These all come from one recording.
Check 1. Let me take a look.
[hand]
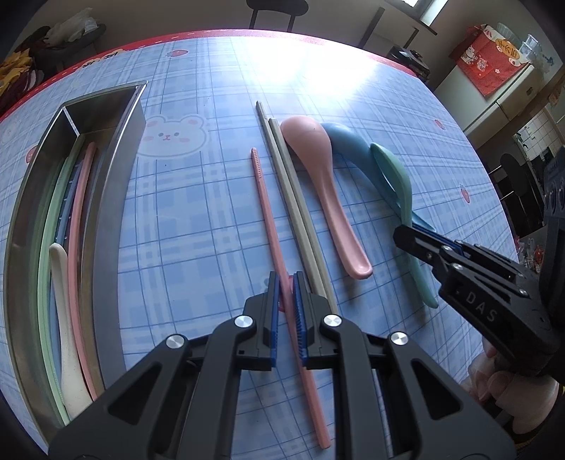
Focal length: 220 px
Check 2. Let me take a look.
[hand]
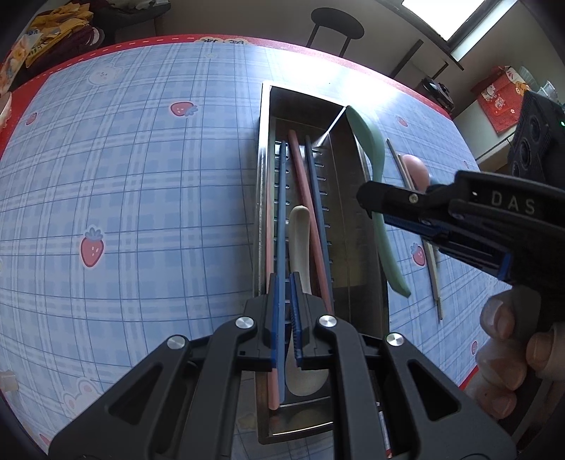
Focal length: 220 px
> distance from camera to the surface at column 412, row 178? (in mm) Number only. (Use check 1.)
201
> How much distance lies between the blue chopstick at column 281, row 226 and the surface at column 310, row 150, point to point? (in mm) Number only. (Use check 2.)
91
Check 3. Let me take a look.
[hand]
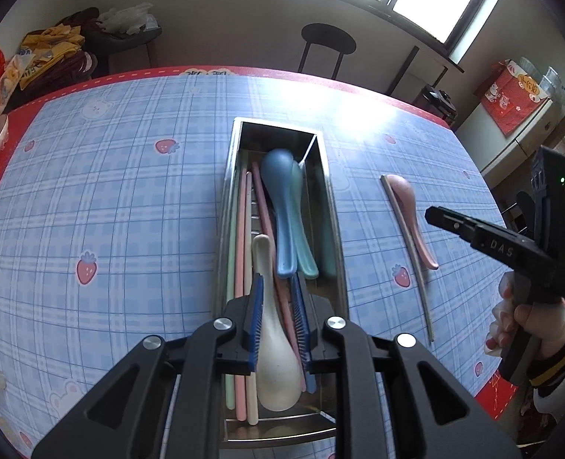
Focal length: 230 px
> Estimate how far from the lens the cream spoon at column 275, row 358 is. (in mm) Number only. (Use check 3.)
144
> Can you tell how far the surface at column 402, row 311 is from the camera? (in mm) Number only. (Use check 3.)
211
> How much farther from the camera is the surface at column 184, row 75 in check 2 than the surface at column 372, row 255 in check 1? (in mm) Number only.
48
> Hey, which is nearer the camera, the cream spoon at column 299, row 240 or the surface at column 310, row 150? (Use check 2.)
cream spoon at column 299, row 240
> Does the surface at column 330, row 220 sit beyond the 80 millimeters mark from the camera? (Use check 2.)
Yep
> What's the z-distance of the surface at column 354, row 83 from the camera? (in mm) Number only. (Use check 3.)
1127
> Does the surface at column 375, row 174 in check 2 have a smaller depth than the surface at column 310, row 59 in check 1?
Yep
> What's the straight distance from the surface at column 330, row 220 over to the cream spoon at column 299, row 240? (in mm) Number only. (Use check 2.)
43
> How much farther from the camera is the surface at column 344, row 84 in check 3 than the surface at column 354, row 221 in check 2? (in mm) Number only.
238
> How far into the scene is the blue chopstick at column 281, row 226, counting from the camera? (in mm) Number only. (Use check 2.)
166
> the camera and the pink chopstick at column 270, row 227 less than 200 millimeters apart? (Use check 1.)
Yep
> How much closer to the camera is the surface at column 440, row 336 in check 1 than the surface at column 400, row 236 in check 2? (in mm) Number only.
74
